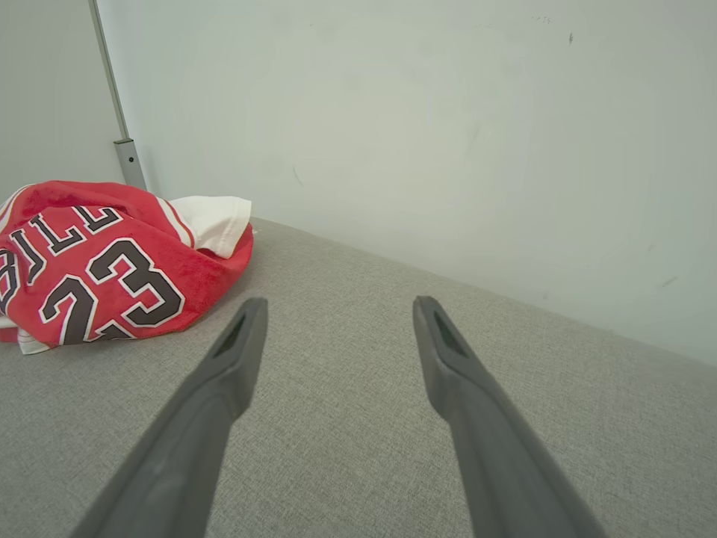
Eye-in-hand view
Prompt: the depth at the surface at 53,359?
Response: ~27.0 cm

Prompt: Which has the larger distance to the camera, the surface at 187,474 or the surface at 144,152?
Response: the surface at 144,152

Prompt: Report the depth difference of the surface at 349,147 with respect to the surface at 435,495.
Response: ~39.1 cm

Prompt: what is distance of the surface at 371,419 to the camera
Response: ~22.8 cm

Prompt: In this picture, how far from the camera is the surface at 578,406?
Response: ~24.7 cm

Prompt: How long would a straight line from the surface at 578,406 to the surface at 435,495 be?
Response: ~12.4 cm

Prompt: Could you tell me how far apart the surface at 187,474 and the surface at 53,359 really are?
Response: ~29.6 cm

